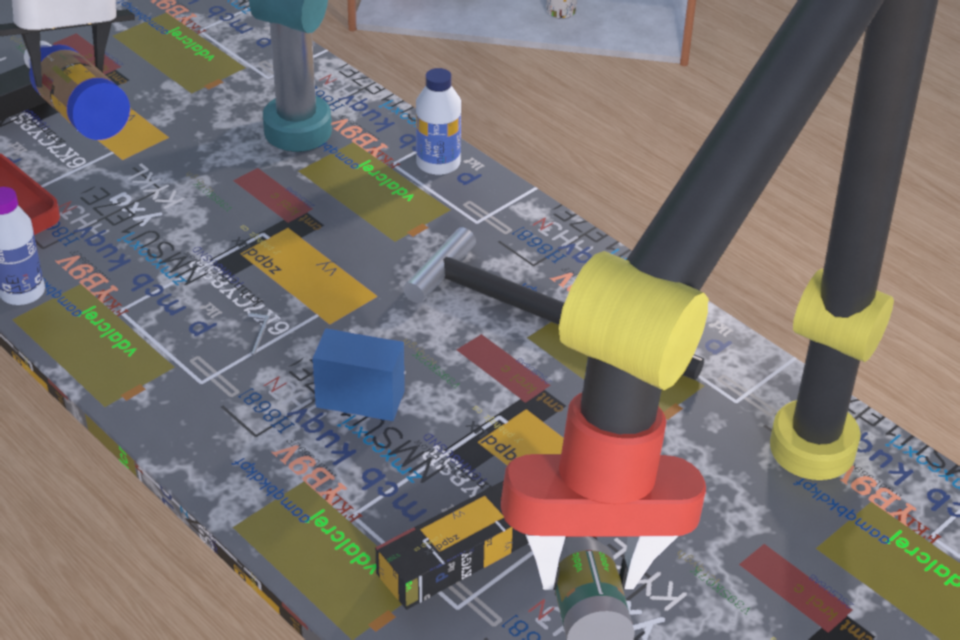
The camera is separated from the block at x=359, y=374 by 162 centimeters.
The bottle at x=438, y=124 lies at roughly 191 centimeters from the camera.
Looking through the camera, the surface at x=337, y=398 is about 165 centimeters away.
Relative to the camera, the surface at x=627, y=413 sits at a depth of 103 centimeters.
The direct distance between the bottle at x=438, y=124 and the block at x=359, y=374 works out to 40 centimeters.
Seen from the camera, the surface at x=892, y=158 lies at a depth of 134 centimeters.
